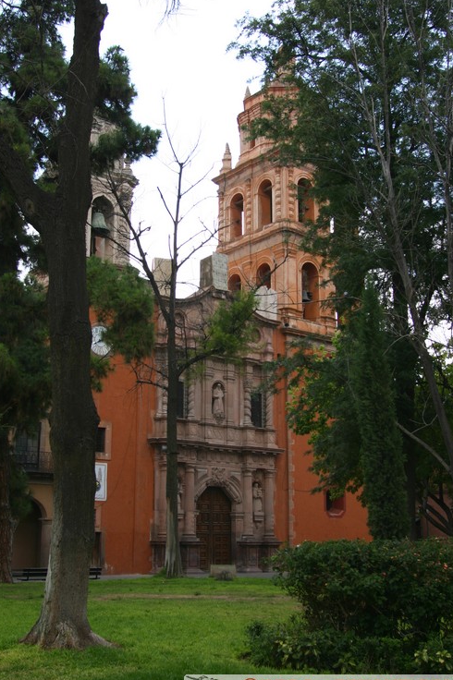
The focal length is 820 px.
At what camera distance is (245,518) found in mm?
31913

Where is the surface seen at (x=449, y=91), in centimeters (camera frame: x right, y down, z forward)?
(410, -456, 1507)

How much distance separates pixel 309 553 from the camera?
7417mm

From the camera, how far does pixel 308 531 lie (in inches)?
1328

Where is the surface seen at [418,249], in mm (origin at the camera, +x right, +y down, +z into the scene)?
(4089, -1921, 17502)

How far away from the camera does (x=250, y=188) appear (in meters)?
39.4

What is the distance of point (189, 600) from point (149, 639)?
5004 mm

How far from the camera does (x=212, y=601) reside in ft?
41.8

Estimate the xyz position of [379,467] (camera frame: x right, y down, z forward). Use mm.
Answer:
(2025, 1683, 10886)

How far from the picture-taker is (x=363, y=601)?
718 centimetres

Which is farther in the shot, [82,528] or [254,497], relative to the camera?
[254,497]

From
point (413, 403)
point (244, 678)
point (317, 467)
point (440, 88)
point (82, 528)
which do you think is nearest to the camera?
point (244, 678)

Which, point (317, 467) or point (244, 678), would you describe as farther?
point (317, 467)

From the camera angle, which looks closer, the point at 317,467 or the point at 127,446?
the point at 317,467

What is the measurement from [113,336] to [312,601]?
14.0 meters

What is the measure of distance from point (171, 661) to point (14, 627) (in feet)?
8.57

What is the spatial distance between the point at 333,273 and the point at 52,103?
42.6 feet

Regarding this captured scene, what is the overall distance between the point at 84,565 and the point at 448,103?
10344 mm

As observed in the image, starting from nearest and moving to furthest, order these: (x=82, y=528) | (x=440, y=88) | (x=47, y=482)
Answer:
(x=82, y=528) → (x=440, y=88) → (x=47, y=482)

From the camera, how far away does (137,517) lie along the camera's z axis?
28.6 metres

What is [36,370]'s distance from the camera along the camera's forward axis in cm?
1735

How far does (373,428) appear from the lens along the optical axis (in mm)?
10694

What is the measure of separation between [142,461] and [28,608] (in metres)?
18.2
